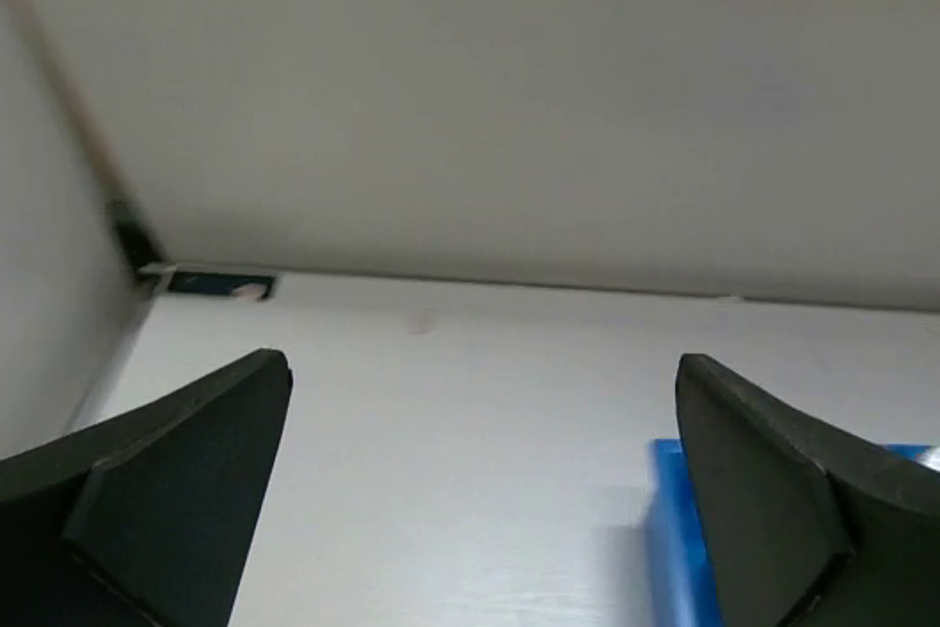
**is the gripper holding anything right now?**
no, nothing

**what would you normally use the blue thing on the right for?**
it looks like a bin or box, so it's normally used for holding or storing things.

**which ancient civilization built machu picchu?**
the inca

**How far is the bin at <686, 585> from the end effector fingertips? A rough figure will do.**
Around 33 centimeters.

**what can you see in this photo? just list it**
two dark gripper fingers, a blue bin, a white surface, pale walls

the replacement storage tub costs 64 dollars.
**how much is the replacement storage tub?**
the replacement storage tub costs 64 dollars.

